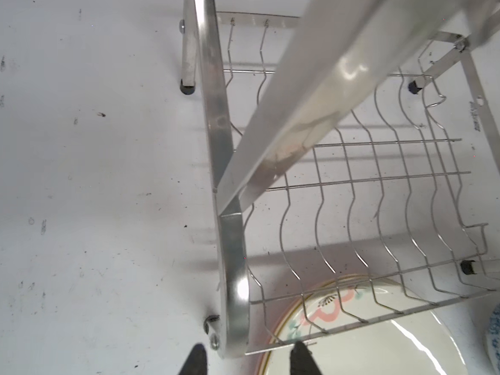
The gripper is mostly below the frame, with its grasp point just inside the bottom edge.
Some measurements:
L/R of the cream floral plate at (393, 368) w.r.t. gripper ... Right
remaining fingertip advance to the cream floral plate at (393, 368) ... 10.3 centimeters
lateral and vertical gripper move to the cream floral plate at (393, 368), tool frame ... Right 13.4 centimeters and down 16.5 centimeters
